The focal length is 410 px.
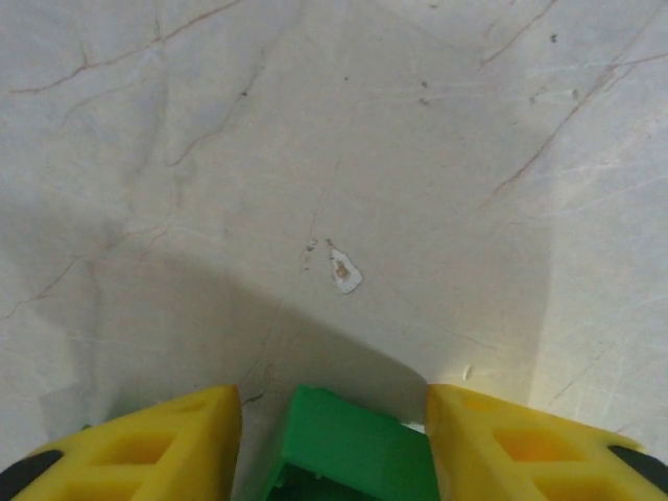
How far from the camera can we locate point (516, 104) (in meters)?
0.068

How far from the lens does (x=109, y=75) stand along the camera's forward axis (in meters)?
0.073

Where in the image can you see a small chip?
(344, 273)

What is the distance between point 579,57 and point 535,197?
0.076 feet

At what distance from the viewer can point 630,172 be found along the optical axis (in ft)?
0.231

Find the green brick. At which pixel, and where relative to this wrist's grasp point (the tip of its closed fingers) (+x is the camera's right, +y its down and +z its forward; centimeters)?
[355,450], offset (0.4, 0.2, -1.7)

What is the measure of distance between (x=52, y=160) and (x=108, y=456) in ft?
0.183

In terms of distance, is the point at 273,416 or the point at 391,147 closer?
the point at 391,147

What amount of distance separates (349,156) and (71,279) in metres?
0.066

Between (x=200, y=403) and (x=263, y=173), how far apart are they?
0.046 m

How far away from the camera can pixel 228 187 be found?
0.256 ft

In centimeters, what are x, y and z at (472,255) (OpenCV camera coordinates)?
(2.8, 0.1, 7.9)

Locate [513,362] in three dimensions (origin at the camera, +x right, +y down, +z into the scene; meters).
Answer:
(0.039, 0.023, 0.086)

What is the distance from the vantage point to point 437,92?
69mm

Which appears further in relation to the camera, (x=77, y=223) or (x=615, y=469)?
(x=77, y=223)

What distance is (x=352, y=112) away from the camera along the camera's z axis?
0.071 meters

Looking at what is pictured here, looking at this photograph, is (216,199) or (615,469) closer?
(615,469)

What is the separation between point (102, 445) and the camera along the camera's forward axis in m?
0.066

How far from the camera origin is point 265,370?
93mm
